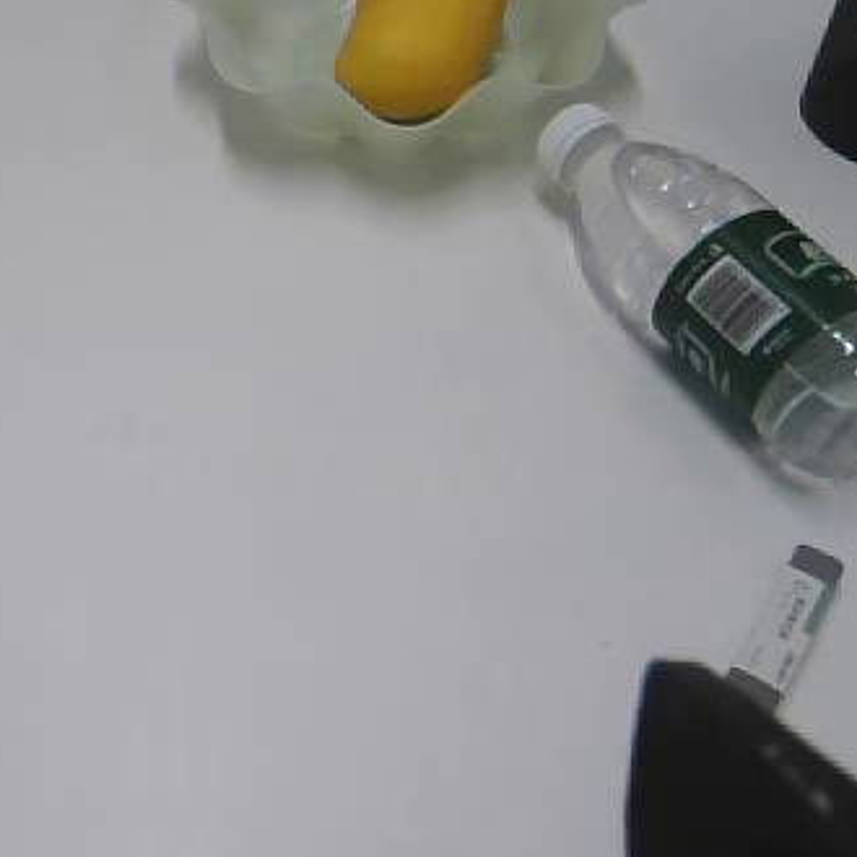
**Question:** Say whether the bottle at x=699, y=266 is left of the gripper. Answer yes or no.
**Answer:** No

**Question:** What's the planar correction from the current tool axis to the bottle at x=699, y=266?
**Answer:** 149 millimeters right / 36 millimeters down.

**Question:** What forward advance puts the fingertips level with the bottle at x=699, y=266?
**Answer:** 330 millimeters forward.

